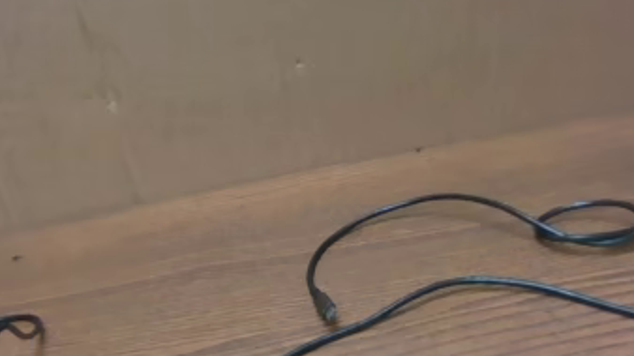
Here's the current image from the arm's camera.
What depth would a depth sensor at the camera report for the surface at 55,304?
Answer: About 0.484 meters.
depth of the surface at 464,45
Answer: About 0.597 meters.
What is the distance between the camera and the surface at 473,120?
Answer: About 0.628 meters.
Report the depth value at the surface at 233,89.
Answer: About 0.599 meters.
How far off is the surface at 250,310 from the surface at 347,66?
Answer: About 0.273 meters.
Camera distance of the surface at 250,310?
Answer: About 0.433 meters.
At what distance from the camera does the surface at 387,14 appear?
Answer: About 0.582 meters.
